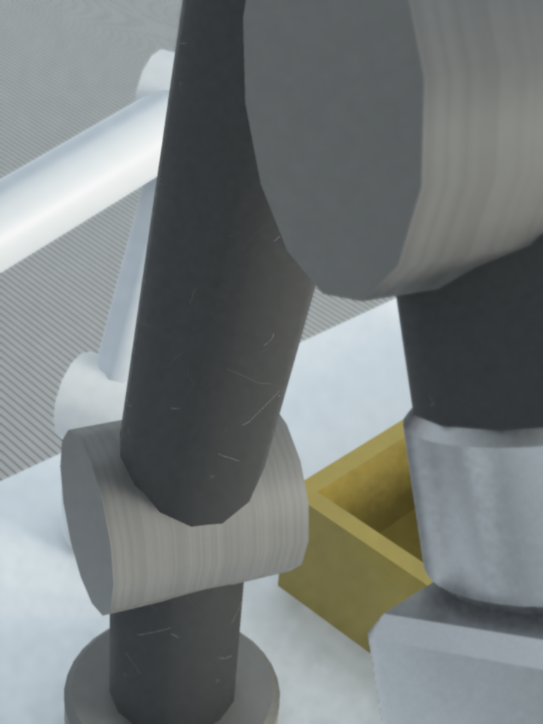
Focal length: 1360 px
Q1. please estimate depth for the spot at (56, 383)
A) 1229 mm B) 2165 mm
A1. B) 2165 mm

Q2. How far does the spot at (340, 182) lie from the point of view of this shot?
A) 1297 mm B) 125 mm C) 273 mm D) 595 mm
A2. C) 273 mm

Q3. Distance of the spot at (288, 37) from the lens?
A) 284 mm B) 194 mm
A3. A) 284 mm

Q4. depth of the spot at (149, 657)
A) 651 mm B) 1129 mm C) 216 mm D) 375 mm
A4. A) 651 mm

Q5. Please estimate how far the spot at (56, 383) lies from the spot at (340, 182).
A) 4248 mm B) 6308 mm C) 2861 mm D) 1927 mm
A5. D) 1927 mm

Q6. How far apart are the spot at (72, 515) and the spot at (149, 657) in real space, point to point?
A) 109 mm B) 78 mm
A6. B) 78 mm

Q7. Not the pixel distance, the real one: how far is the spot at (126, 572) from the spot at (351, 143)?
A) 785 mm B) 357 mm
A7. B) 357 mm

